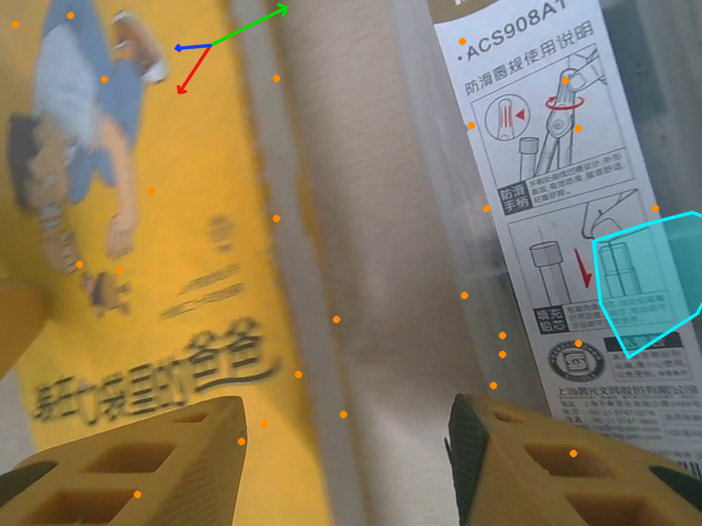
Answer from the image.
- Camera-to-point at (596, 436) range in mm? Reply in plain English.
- Its depth is about 72 millimetres.
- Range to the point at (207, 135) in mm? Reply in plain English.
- About 106 millimetres.
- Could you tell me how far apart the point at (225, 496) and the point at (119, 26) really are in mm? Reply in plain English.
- approx 120 millimetres
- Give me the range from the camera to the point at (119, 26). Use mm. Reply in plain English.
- That's 116 millimetres.
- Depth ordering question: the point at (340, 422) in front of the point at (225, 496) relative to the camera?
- No.
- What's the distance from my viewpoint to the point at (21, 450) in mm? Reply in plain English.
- It's about 198 millimetres away.
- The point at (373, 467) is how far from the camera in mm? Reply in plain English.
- Looks like 118 millimetres.
